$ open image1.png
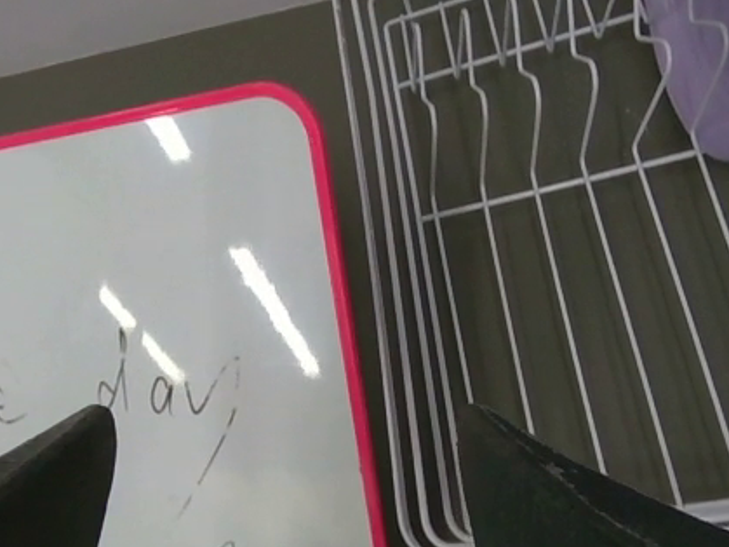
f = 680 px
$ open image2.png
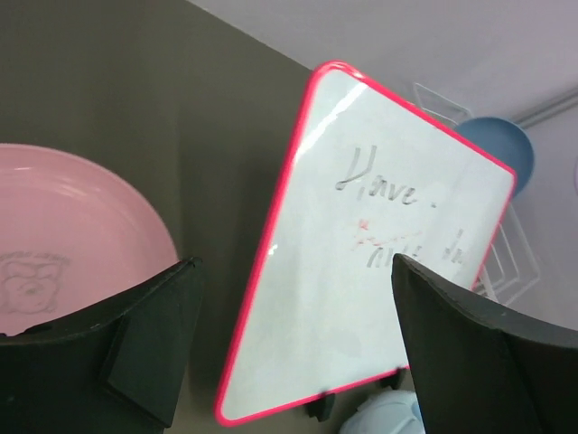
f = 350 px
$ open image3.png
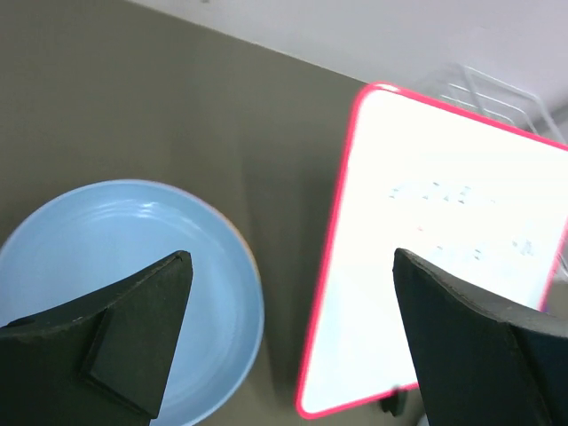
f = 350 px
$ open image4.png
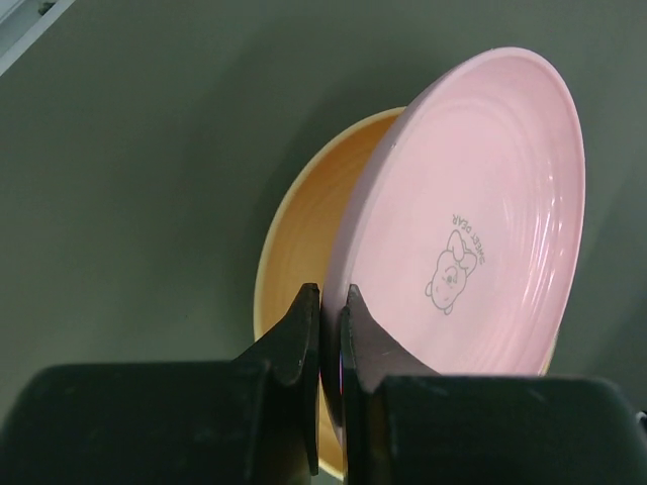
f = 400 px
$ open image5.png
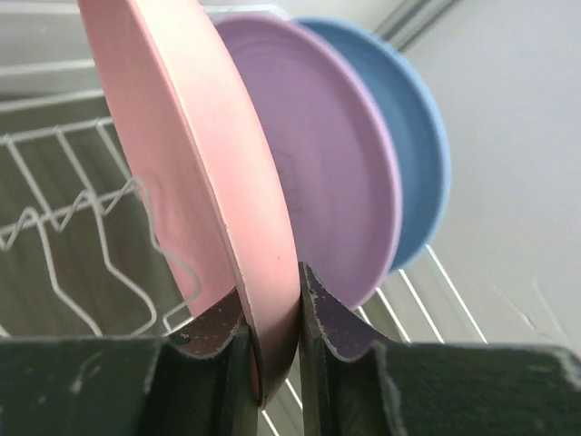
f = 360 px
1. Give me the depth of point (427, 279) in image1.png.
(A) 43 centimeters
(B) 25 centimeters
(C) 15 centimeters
(A)
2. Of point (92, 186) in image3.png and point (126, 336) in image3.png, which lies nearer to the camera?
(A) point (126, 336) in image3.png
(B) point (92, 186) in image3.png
(A)
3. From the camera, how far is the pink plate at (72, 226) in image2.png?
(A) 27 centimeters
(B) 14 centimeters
(A)
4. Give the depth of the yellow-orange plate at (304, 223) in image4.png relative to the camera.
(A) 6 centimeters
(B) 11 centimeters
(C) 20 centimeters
(C)
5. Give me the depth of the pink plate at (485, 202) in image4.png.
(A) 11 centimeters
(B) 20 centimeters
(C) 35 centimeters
(B)
